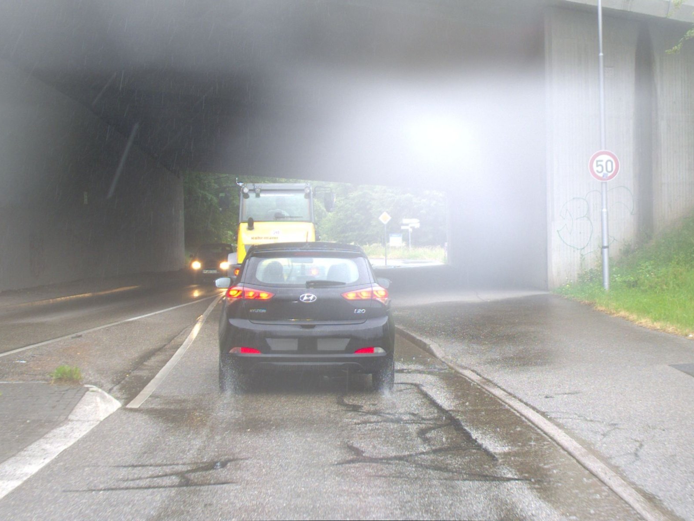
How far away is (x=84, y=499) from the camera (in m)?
8.70

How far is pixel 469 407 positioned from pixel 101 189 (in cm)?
3930

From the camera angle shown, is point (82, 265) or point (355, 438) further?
point (82, 265)

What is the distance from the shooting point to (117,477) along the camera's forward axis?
379 inches

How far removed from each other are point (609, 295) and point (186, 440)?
1771 centimetres

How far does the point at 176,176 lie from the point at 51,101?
2523 cm

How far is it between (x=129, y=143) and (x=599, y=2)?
1093 inches

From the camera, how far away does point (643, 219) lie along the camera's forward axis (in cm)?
3540

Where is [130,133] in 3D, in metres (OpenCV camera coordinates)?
(-8.42, -4.88, 57.86)

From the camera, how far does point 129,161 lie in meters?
57.3

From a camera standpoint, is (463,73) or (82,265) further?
(82,265)

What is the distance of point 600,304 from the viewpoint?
90.2ft

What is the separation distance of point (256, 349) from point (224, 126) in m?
46.8

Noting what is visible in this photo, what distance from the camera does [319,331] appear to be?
13777mm

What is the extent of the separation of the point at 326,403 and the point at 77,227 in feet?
116

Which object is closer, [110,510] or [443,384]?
[110,510]

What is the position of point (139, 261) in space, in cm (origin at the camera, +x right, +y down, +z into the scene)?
(-829, 4, 5942)

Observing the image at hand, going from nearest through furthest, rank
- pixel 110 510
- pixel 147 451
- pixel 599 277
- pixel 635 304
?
pixel 110 510, pixel 147 451, pixel 635 304, pixel 599 277

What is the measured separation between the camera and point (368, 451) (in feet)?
44.9

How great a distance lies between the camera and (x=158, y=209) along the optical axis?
6426 cm

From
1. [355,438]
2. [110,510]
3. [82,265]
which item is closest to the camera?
[110,510]

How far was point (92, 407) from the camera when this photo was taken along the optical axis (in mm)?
12735

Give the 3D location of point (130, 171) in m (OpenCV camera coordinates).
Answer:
(-8.39, -3.40, 57.52)
